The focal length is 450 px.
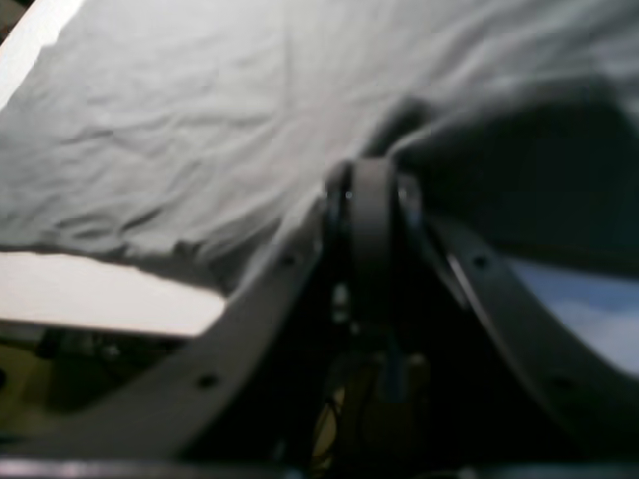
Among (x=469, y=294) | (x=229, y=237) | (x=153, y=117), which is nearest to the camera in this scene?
(x=469, y=294)

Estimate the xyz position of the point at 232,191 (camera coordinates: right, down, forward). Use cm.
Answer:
(-4.9, -2.8, 26.9)

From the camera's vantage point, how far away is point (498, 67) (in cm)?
19.8

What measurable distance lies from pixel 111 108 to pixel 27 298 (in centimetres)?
17.1

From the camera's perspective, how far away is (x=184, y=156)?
313 mm

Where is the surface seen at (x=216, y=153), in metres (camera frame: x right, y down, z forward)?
(-0.063, -0.055, 0.295)

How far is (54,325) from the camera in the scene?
0.31 meters

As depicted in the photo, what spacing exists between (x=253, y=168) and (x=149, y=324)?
0.336ft

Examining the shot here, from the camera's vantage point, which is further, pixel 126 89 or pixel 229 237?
pixel 126 89

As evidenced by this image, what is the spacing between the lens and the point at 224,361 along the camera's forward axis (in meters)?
0.07

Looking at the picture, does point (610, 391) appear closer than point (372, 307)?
Yes

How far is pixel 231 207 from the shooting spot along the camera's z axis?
263 millimetres

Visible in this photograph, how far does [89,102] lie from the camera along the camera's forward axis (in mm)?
445

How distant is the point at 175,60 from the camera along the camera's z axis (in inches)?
15.49

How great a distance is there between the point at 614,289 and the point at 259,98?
236mm

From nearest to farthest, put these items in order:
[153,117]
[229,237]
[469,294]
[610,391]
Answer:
1. [610,391]
2. [469,294]
3. [229,237]
4. [153,117]

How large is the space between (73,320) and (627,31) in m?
0.33

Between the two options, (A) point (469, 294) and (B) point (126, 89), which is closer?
(A) point (469, 294)

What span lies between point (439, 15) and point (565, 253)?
6.47 inches

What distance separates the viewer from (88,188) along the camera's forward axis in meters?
0.36

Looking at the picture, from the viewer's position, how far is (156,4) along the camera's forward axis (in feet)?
1.59

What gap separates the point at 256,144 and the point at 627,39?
0.20 metres

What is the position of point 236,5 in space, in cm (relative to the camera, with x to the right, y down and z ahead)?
(-6.8, -19.6, 38.4)
